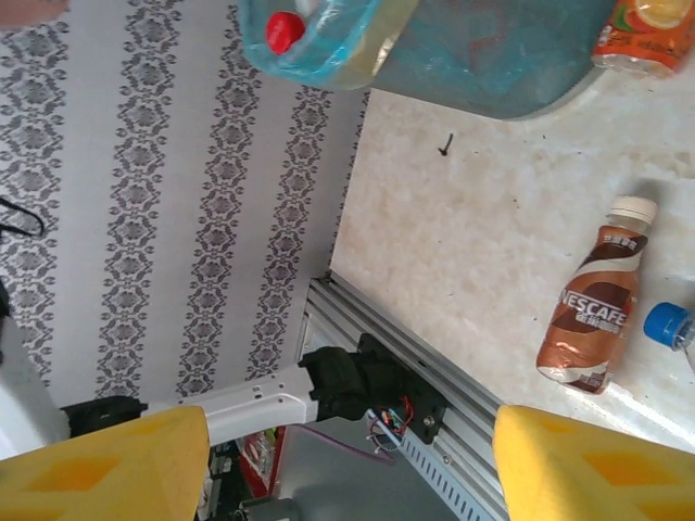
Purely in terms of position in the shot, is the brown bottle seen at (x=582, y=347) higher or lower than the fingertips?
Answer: In the shot, the brown bottle seen at (x=582, y=347) appears higher than the fingertips.
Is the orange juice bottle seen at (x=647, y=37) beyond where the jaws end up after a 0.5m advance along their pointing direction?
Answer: no
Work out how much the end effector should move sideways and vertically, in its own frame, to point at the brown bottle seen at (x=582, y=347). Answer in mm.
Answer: It's 189mm right and 135mm down.
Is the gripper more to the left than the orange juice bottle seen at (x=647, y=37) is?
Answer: yes
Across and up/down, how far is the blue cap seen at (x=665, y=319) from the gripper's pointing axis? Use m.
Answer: It's 0.231m right and 0.097m down.
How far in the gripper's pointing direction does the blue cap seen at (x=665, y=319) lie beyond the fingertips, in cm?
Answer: Around 19.0cm to go.
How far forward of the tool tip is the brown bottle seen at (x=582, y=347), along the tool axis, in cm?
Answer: 20.8cm or so.
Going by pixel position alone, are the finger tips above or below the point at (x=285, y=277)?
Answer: In the 2D image, the finger tips are below the point at (x=285, y=277).
